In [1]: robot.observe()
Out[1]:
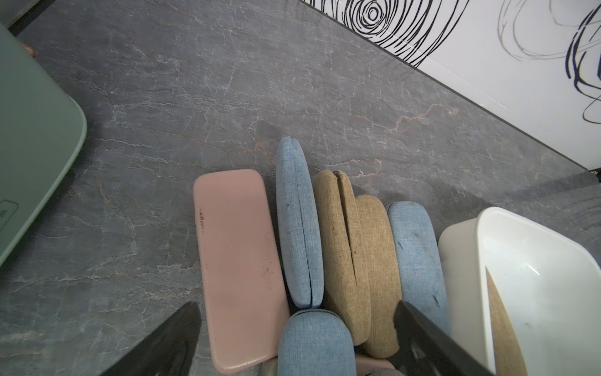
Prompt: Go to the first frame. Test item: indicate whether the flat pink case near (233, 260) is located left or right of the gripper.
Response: Left, no doubt.

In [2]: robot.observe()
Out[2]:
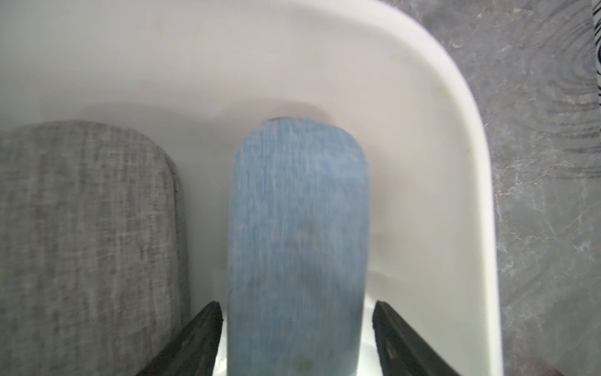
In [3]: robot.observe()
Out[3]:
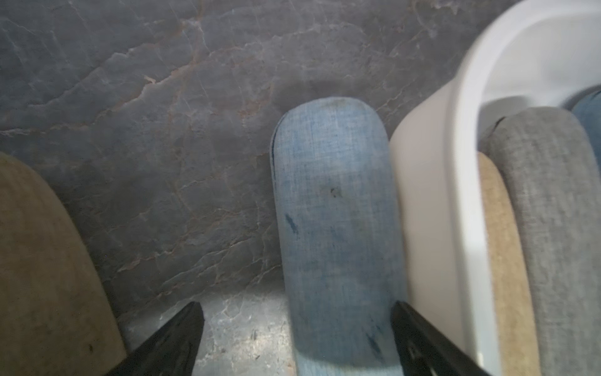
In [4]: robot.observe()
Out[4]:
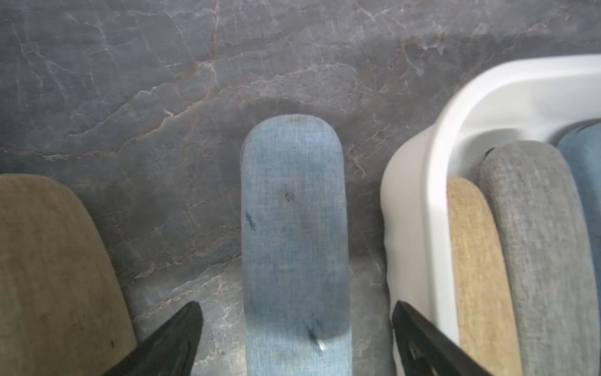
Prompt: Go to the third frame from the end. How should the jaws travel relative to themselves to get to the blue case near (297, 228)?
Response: Move the gripper 0 mm left, 44 mm up and 2 mm back.

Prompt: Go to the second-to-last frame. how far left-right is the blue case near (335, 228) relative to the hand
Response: 17 mm right, approximately.

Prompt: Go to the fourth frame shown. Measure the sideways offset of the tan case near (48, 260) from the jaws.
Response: Maybe 103 mm left.

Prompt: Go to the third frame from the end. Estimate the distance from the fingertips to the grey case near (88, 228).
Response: About 82 mm.

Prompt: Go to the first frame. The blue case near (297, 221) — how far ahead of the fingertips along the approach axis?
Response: 95 mm in the pointing direction.

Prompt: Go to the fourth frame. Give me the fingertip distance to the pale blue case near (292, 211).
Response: I estimate 43 mm.

